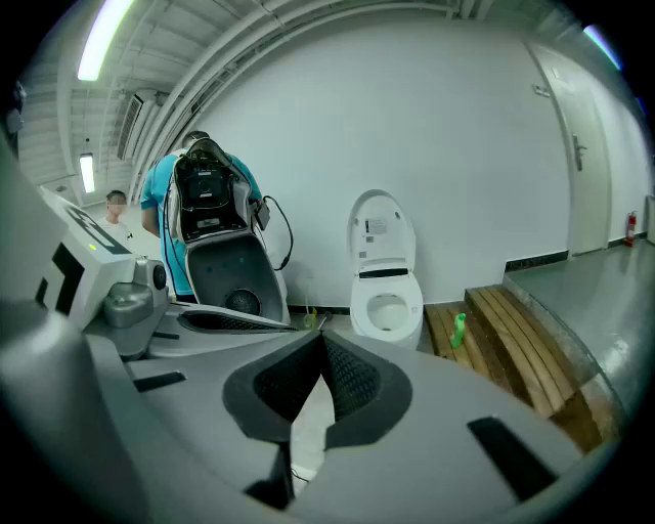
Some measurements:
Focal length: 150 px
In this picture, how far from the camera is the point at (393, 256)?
0.914 m
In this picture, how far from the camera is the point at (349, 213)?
1.010 m
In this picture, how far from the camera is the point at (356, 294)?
0.845 m
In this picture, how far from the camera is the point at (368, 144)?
0.815 m
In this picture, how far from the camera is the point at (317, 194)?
1.030 m
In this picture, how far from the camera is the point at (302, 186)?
1.042 m
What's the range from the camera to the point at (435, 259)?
0.913 m
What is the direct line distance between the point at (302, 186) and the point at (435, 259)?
1.056 m
